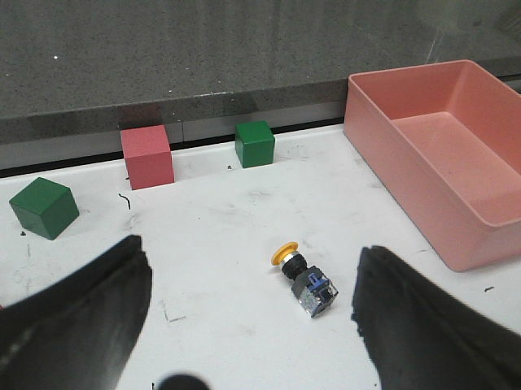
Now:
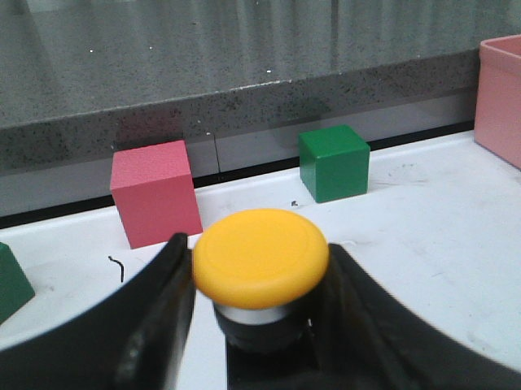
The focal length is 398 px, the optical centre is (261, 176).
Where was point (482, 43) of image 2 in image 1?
[349, 76]
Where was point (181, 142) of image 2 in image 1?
[162, 126]
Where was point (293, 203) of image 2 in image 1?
[229, 167]
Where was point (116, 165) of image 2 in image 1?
[123, 140]
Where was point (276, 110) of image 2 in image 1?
[222, 108]
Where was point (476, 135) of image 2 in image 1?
[344, 128]
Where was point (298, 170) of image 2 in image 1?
[234, 143]
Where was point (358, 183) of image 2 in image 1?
[268, 158]
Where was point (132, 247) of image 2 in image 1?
[132, 189]
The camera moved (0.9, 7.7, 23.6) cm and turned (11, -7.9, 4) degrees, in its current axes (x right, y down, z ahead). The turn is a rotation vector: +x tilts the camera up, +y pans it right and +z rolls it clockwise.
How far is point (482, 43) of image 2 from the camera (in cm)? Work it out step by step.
In image 1: (349, 76)
Lens distortion: small
With the camera's turn undone = (349, 76) rotated by (-11, 7.9, -4) degrees = (400, 144)
Shift in y = 144 - 43 = 101 px
Pixels from centre = 144 - 176 = -32 px
Depth = (focal length × move down - pixels from centre × move ahead) / shift = (398 × 7.7 - (-32) × 23.6) / 101 = (3064.6 - (-755.2)) / 101 = 3819.8 / 101 = 37.8 cm
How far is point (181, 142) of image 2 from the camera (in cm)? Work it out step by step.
In image 1: (162, 126)
Lens distortion: small
With the camera's turn undone = (162, 126) rotated by (-11, 7.9, -4) degrees = (219, 208)
Shift in y = 208 - 142 = 66 px
Pixels from centre = 208 - 176 = 32 px
Depth = (focal length × move down - pixels from centre × move ahead) / shift = (398 × 7.7 - 32 × 23.6) / 66 = (3064.6 - 755.2) / 66 = 2309.4 / 66 = 35.0 cm
